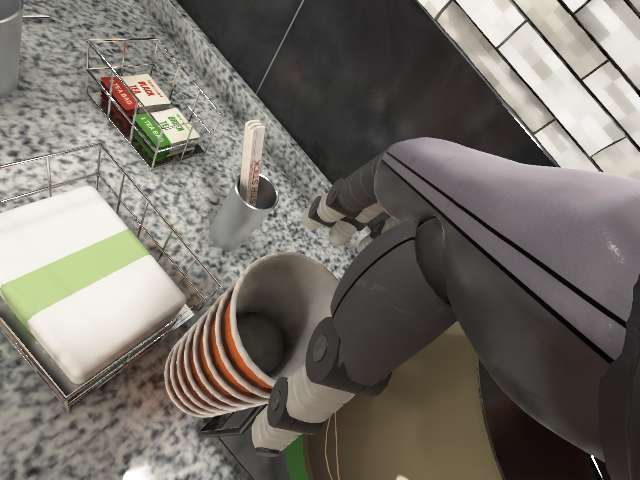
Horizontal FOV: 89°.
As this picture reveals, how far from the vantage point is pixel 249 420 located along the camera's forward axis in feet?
0.900

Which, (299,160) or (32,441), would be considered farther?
(299,160)

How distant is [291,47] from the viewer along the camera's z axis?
1.727 feet

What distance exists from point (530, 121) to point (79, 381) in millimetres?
571

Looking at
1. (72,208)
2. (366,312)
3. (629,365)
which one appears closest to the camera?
(629,365)

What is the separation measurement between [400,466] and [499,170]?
206 mm

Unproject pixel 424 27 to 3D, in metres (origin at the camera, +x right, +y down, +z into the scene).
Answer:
(0.133, -0.271, 0.413)

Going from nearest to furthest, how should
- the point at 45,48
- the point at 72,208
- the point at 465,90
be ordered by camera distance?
the point at 72,208 < the point at 465,90 < the point at 45,48

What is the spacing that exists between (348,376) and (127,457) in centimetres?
35.1

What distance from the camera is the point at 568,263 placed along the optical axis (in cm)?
4.8

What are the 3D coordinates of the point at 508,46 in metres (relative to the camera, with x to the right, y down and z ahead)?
(0.217, -0.223, 0.373)

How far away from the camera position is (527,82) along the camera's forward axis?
0.378 metres

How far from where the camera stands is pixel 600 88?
0.348 m

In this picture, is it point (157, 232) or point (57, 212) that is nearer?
point (57, 212)

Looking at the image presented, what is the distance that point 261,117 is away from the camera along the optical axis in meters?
0.602

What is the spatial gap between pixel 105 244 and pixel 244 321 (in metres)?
0.207

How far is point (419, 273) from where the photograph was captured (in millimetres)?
74

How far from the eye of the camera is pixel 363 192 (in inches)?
5.59

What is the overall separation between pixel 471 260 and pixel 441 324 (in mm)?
25

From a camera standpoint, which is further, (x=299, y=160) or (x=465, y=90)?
(x=299, y=160)

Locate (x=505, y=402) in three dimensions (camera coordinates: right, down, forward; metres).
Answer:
(0.090, 0.078, 0.156)

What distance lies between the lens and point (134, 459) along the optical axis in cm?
32.3

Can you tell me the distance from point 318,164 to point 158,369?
414 mm
